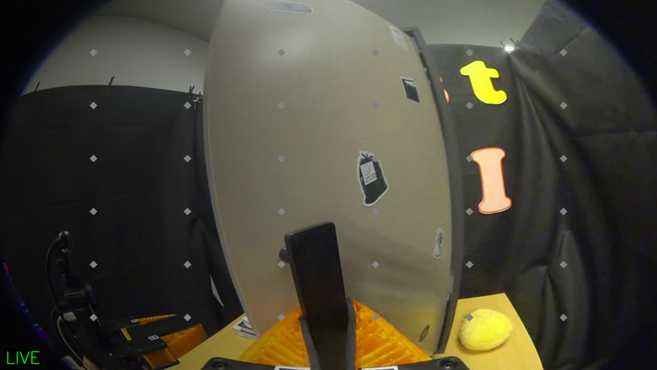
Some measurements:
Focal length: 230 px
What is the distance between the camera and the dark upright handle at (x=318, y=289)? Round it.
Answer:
12 centimetres
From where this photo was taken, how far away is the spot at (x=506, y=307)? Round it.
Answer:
55 centimetres
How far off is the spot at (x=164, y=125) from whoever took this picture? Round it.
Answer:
78 centimetres
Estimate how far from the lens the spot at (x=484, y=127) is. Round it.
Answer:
74 centimetres
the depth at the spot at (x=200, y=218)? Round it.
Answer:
82 centimetres
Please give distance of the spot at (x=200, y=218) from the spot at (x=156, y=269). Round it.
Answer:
37 centimetres
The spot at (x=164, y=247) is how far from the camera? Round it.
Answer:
76 centimetres
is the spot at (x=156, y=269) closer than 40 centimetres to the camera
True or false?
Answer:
false
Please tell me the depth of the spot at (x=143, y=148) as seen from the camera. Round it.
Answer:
74 centimetres
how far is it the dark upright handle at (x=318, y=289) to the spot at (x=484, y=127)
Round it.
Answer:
96 centimetres
